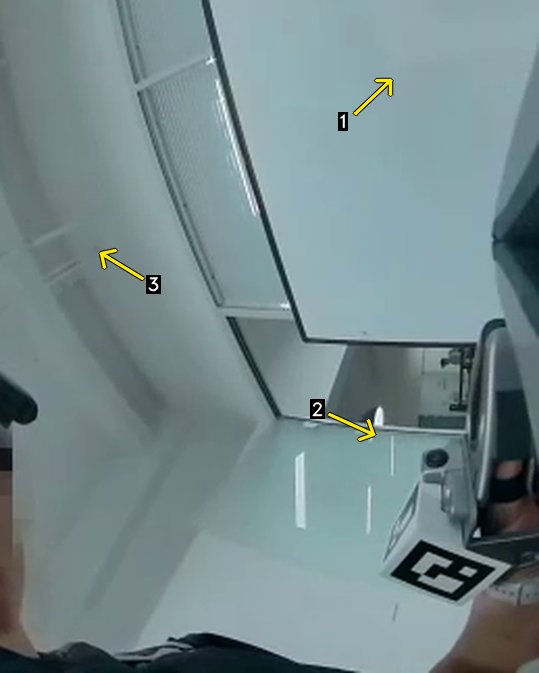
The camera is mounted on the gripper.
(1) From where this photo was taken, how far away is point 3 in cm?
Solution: 193.2
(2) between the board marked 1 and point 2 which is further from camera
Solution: point 2
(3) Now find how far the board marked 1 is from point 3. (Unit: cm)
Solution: 199.1
